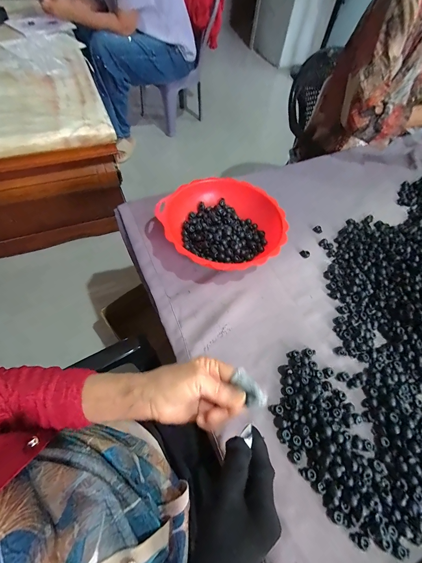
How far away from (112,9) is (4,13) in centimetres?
68.3

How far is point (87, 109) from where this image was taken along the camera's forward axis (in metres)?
0.921

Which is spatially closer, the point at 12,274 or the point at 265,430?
the point at 265,430

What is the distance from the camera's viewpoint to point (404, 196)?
711 millimetres

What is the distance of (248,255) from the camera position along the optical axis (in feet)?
1.672

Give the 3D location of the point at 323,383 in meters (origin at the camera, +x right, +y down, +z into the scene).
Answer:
(0.180, 0.164, 0.409)

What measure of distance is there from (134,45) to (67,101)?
669mm

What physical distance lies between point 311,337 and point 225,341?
15.6cm

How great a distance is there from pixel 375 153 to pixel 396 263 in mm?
508

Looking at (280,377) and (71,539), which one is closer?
(71,539)

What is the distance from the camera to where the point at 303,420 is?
367mm

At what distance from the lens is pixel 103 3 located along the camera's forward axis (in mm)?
1241

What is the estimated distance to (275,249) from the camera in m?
0.477

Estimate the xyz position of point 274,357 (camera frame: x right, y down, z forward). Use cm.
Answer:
(10.7, 12.9, 43.0)

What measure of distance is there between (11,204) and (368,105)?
1196 mm

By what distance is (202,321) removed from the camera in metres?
0.448

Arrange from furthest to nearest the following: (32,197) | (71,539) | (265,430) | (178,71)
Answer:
(178,71) → (32,197) → (265,430) → (71,539)

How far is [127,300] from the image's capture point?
834 millimetres

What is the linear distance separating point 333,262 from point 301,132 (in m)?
0.729

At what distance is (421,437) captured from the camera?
36.8 centimetres

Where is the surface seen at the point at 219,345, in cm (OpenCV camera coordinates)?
(1.5, 10.7, 43.0)

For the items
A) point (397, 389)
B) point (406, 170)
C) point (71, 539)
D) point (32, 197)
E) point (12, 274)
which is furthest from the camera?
point (12, 274)
